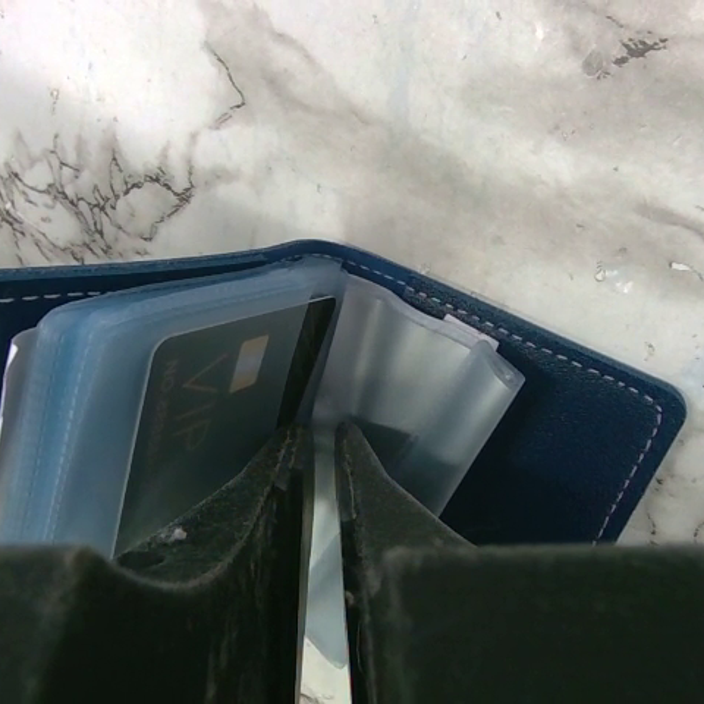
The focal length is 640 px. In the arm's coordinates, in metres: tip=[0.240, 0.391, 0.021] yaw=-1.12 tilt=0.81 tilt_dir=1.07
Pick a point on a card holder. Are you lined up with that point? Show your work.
Card holder: at (563, 468)
Where the gripper would land, going straight down: (322, 436)
Gap right in the picture ≈ 0.053 m
Gap up in the picture ≈ 0.001 m
Picture right, in the arm's axes = (cos(yaw), sin(yaw)) = (cos(-1.12), sin(-1.12)) = (0.436, -0.900)
Picture up, in the arm's axes = (-sin(yaw), cos(yaw)) = (0.900, 0.436)
Move = gap right × picture right + gap up × picture up = 0.053 × (0.436, -0.900) + 0.001 × (0.900, 0.436) = (0.024, -0.047) m
Target = tip + move = (0.240, 0.391) + (0.024, -0.047) = (0.264, 0.344) m
Length of the move = √(0.024² + (-0.047)²) = 0.053 m
Lined up (within 0.02 m)? 0.053 ≥ 0.02, so no
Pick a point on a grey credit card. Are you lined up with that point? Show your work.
Grey credit card: at (231, 367)
Where the gripper would land, going straight down: (322, 436)
Gap right in the picture ≈ 0.002 m
Gap up in the picture ≈ 0.025 m
Picture right, in the arm's axes = (cos(yaw), sin(yaw)) = (cos(-1.12), sin(-1.12)) = (0.436, -0.900)
Picture up, in the arm's axes = (-sin(yaw), cos(yaw)) = (0.900, 0.436)
Move = gap right × picture right + gap up × picture up = 0.002 × (0.436, -0.900) + 0.025 × (0.900, 0.436) = (0.023, 0.009) m
Target = tip + move = (0.240, 0.391) + (0.023, 0.009) = (0.263, 0.400) m
Length of the move = √(0.023² + 0.009²) = 0.025 m
Lined up (within 0.02 m)? 0.025 ≥ 0.02, so no
